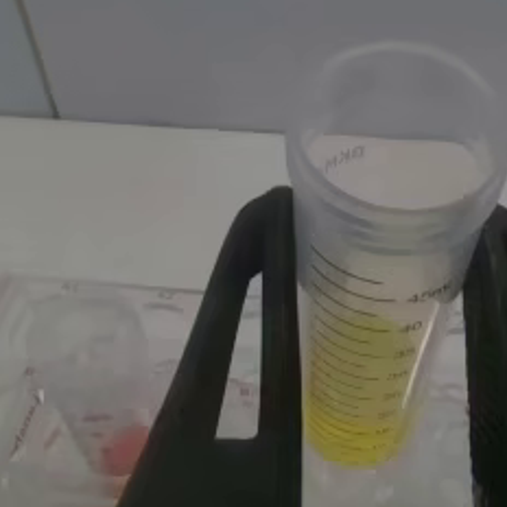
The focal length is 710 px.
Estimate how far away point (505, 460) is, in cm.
8.6
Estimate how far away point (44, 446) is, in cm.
28.8
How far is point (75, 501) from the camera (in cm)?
27.5
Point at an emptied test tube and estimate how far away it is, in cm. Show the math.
Pixel: (398, 132)
Edges: (295, 221), (462, 285)
Size in the image = √((462 − 295)² + (285 − 221)²) = 179 px
Real size ≈ 2.9 cm
Depth = focal length × real size / size in the image = 710 × 2.9 / 179 = 11.5 cm
